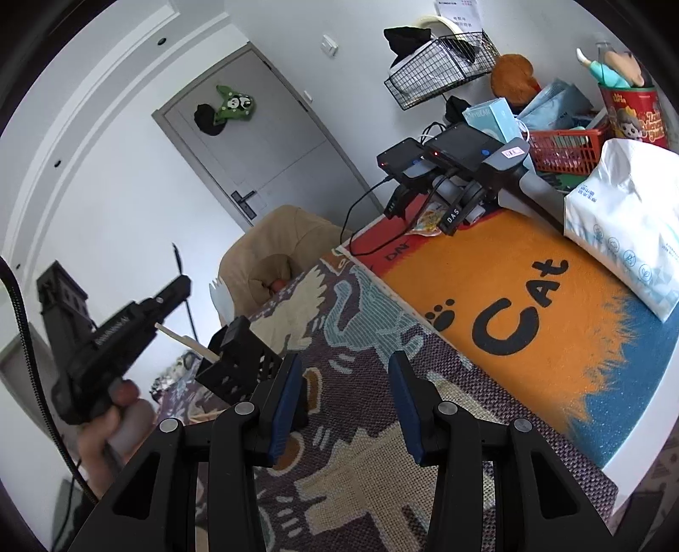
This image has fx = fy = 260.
The range from the camera to the white plastic spork at pixel [221, 297] is 262 mm.
Of pixel [447, 339] and pixel [125, 227], the shallower in depth is pixel [447, 339].
Pixel [375, 94] is more remote from the camera than pixel [478, 189] by 543 mm.
Looking at pixel [420, 505] and pixel [360, 423], the camera sits closer to pixel [420, 505].
Looking through the camera, the black slotted plastic utensil holder at pixel [238, 361] is about 224 mm away.
